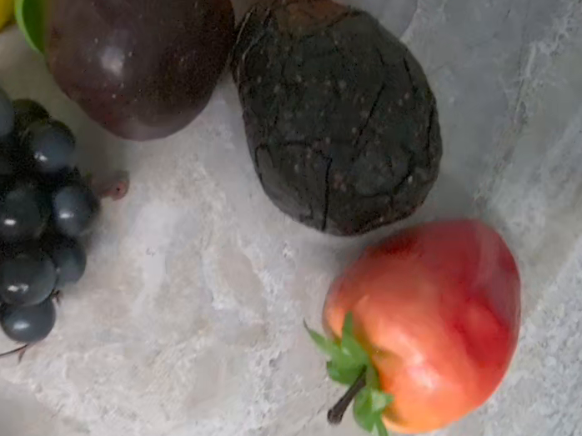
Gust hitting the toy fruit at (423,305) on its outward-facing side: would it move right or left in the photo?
left
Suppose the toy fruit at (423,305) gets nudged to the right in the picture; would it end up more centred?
no
